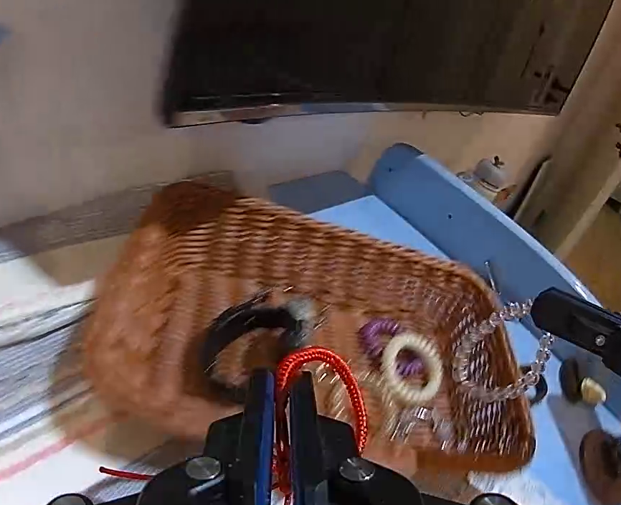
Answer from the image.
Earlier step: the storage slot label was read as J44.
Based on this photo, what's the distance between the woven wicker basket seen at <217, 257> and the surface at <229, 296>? It's about 3.4 cm.
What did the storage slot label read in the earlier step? J44
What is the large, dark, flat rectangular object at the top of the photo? A flat-screen TV or monitor
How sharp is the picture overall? It is noticeably blurred, as if the camera was moving.
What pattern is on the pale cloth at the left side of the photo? Stripes
